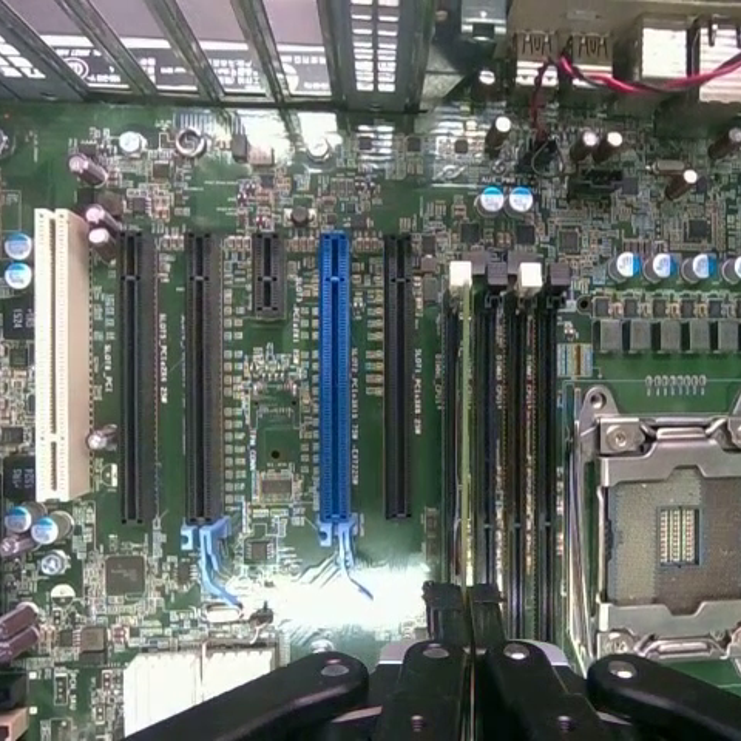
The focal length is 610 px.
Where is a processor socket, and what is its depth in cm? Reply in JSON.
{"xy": [680, 567], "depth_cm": 20.8}
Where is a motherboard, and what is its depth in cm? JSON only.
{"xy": [286, 378], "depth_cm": 19.8}
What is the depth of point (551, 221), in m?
0.206
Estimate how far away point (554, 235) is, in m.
0.206
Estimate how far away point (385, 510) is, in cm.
20.0
